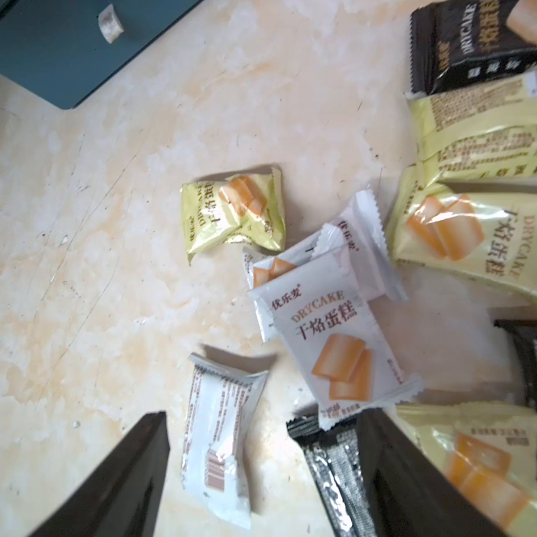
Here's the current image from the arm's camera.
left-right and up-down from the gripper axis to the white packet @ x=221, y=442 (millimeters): left by 22, down by 77
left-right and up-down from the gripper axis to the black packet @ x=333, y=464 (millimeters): right by 38, down by 66
